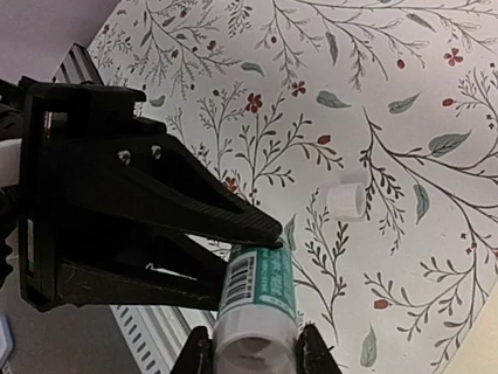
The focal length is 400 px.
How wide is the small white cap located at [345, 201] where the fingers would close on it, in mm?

roughly 25 millimetres

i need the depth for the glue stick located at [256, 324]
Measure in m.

Maybe 0.086 metres.

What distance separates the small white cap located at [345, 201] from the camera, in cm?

26.3 centimetres or so.

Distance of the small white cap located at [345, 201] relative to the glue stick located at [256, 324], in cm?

Roughly 18.8 centimetres in a straight line.

